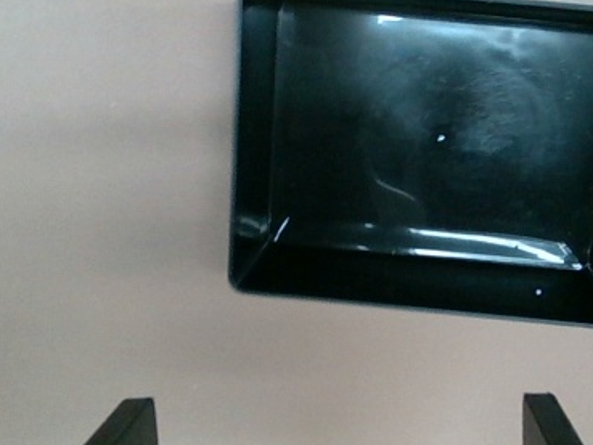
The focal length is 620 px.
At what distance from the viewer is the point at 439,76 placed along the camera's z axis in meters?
0.53

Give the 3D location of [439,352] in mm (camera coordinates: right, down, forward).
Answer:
(142, 129, 611)

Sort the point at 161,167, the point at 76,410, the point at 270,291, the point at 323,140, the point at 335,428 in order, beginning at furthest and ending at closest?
the point at 76,410 → the point at 335,428 → the point at 161,167 → the point at 323,140 → the point at 270,291

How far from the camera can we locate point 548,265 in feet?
1.85

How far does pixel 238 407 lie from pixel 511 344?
287 mm

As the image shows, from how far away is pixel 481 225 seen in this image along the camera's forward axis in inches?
22.31

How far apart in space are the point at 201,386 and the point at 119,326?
103 mm

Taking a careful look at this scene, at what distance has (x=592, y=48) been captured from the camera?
501mm

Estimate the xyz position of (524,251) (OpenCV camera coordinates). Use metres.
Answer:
(0.214, 0.028, 0.565)

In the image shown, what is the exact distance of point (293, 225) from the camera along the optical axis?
60.1cm

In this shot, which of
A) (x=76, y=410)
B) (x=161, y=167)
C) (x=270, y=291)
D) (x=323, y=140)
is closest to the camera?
(x=270, y=291)

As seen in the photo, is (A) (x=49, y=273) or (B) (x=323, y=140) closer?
(B) (x=323, y=140)

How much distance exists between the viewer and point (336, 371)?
637 mm

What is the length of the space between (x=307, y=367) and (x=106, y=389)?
21.5 cm

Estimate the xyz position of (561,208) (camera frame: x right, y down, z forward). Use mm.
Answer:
(244, -13, 547)

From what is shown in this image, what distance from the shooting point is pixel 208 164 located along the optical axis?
599 mm

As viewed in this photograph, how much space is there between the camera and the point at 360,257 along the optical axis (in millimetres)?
577

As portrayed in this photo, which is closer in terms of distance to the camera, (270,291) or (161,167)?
(270,291)

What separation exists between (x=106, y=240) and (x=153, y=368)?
0.468 feet

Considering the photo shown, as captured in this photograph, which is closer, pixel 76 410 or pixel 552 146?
pixel 552 146

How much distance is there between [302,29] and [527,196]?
0.25 m

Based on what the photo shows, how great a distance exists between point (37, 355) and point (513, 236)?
50.0 centimetres

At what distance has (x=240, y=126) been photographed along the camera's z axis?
49.3 centimetres
